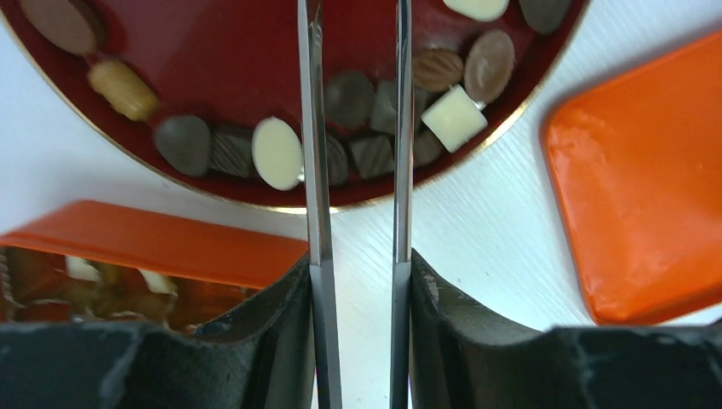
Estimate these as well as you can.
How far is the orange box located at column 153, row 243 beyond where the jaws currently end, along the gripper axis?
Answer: About 37 millimetres.
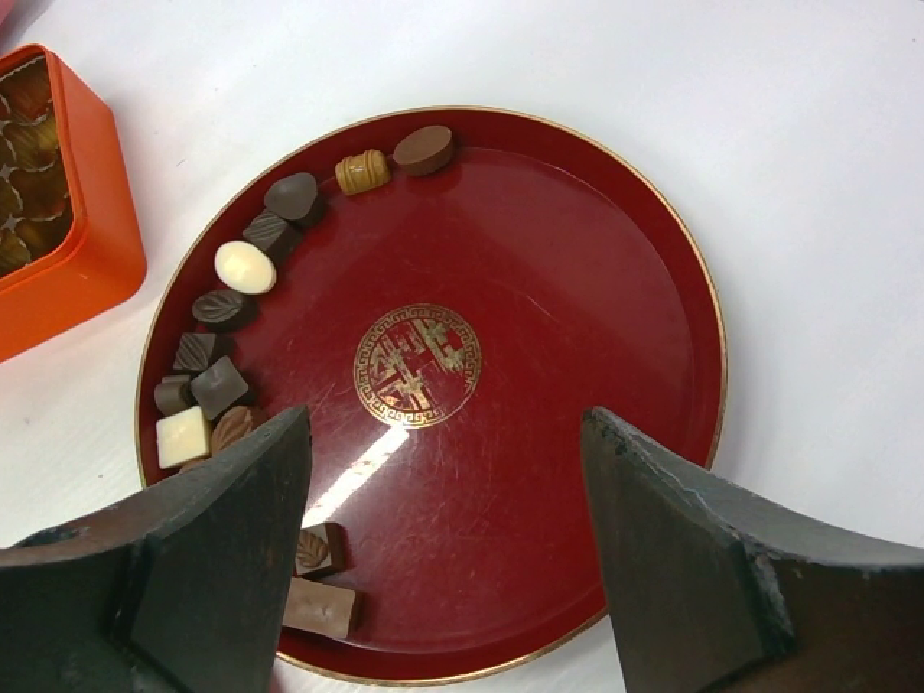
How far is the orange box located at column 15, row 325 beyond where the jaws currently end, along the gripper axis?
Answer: About 164 millimetres.
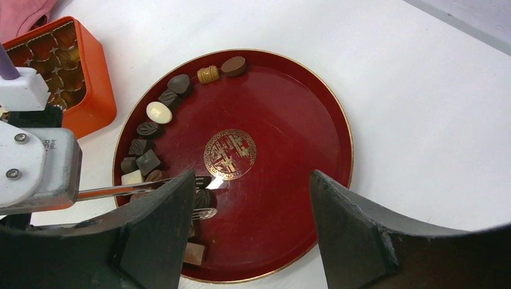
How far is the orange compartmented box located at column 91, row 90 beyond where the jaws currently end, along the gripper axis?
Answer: About 199 millimetres.
